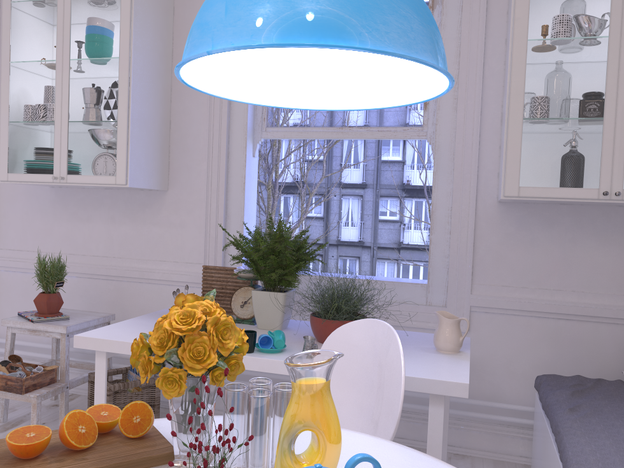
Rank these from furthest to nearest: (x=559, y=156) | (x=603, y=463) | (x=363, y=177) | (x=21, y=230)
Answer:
(x=363, y=177)
(x=21, y=230)
(x=559, y=156)
(x=603, y=463)

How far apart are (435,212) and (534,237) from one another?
480mm

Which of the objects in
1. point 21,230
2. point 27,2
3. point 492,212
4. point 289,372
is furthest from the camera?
point 21,230

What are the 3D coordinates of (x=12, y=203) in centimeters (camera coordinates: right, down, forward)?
(-189, -19, 355)

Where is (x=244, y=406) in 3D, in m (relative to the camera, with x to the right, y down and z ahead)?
(-0.13, 0.32, 1.05)

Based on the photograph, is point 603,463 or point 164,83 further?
point 164,83

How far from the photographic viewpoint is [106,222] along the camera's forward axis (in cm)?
336

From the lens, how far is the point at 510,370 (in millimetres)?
2748

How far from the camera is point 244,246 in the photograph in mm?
2423

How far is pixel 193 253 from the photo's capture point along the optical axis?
3.20 m

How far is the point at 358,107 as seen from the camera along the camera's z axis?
1.43 m

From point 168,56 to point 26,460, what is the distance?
8.37 feet

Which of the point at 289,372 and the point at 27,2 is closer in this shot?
the point at 289,372

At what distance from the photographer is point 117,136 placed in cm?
287

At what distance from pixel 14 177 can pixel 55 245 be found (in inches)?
22.0

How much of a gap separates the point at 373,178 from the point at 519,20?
396 cm

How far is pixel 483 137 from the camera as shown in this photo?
2.75m

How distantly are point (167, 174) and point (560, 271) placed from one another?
2138mm

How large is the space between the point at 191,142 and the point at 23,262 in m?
1.35

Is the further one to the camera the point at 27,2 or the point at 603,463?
the point at 27,2

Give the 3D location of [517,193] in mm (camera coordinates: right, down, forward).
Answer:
(850, -169, 2345)

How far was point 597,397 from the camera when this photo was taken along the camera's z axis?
2.16 metres

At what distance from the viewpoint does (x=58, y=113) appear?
2962 mm
